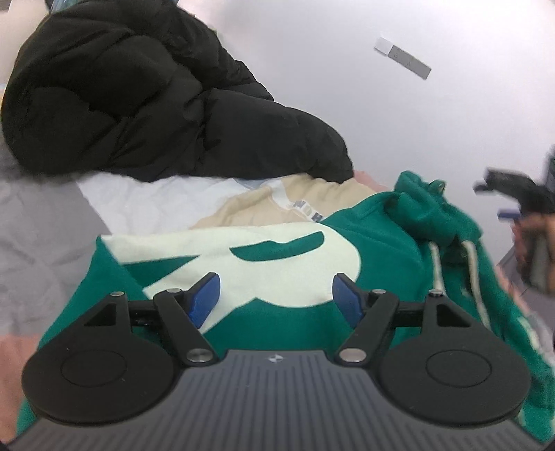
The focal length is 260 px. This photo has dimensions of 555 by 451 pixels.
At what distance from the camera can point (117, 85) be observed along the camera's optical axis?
19.8 cm

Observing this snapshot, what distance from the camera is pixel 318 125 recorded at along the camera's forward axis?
0.437 meters

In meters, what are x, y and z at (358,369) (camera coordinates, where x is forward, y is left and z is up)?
(0.053, -0.019, -0.036)

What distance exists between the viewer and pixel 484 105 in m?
1.088

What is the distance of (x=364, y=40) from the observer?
1.183 metres

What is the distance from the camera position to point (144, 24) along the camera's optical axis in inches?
9.44

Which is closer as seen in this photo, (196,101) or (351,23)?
(196,101)

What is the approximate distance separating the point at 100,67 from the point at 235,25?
5.377 feet

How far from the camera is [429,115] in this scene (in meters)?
1.244

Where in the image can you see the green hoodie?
(388, 243)

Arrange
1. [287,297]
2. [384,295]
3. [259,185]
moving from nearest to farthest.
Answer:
[384,295]
[287,297]
[259,185]

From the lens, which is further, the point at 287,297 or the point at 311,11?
the point at 311,11

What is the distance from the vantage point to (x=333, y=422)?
3.8 centimetres

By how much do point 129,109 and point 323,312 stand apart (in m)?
0.261

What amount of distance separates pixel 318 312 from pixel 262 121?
11.07 inches

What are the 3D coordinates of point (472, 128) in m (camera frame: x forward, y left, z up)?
(1.175, -1.178, 0.554)

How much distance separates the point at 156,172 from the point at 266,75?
4.786 feet

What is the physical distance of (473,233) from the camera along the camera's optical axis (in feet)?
1.310
